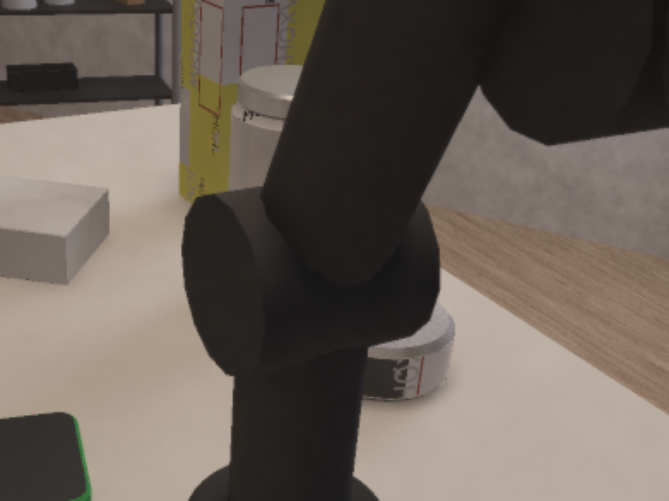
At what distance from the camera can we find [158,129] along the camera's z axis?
928 mm

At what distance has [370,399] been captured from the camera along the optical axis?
21.39 inches

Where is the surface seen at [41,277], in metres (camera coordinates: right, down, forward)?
(-0.192, 0.018, 0.633)

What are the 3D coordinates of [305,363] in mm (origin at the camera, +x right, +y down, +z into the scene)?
(-10, 40, 343)

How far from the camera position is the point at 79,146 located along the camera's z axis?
2.852 feet

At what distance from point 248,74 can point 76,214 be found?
15.8 centimetres

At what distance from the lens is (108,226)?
705 mm

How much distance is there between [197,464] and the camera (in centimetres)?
48.1

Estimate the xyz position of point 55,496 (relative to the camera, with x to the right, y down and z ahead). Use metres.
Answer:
(-0.127, 0.112, 0.437)

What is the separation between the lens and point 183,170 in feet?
2.529

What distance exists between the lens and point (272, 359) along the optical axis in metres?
0.325

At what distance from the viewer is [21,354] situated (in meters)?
0.555

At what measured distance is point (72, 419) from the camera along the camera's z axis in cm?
49.0
